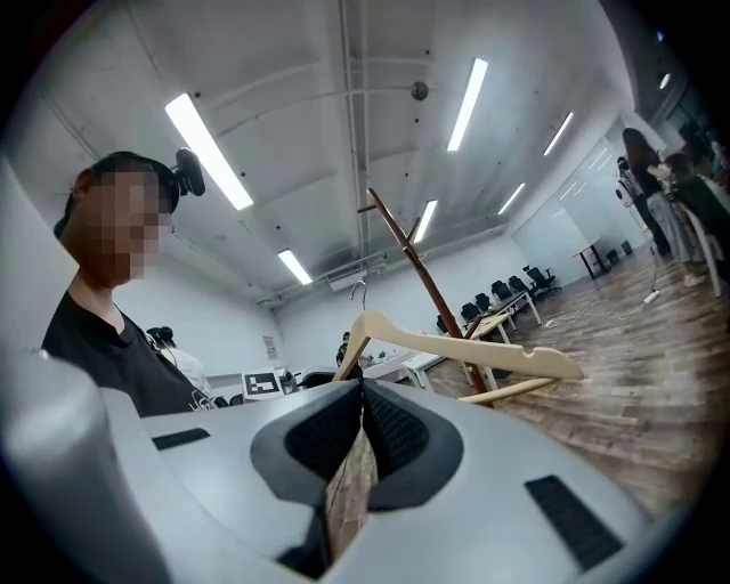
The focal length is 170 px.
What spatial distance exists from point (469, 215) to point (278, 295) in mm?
5864

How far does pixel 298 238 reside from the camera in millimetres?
3044

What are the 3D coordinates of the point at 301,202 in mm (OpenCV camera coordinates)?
(-962, -1399, 2397)

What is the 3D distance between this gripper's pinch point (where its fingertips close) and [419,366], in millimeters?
1802

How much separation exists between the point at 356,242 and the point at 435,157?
2423mm

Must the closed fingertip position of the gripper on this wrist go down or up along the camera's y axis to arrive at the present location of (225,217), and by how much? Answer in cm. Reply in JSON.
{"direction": "up", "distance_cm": 108.0}

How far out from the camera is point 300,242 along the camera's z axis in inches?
123.83

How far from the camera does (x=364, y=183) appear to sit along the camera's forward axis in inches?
99.29

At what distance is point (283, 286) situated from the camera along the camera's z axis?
157.13 inches

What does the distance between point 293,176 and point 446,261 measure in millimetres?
4502

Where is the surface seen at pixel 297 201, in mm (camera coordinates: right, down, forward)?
(-1019, -1399, 2349)

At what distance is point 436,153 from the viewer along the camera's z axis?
255.1 centimetres

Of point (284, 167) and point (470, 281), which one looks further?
point (470, 281)

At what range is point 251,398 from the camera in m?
0.206

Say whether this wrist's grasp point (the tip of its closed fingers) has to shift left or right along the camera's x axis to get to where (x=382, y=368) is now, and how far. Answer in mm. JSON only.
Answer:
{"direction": "right", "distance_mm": 360}

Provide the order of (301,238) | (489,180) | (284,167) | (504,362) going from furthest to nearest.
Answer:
1. (489,180)
2. (301,238)
3. (284,167)
4. (504,362)

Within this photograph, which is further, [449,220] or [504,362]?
[449,220]

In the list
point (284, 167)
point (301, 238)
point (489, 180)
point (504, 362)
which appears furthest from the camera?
point (489, 180)

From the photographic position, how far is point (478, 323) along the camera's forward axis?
0.465m

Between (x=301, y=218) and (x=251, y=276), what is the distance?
5.169 ft

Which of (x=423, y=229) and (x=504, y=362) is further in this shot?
(x=423, y=229)

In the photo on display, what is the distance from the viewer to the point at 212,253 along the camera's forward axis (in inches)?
80.74

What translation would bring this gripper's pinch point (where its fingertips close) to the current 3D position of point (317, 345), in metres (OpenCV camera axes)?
(-1.158, 1.247, 4.041)

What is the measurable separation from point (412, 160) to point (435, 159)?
529mm

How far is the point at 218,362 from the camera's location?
1938 millimetres

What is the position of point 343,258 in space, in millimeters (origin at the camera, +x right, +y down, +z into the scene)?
(-515, -884, 4304)

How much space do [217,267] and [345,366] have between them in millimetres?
3143
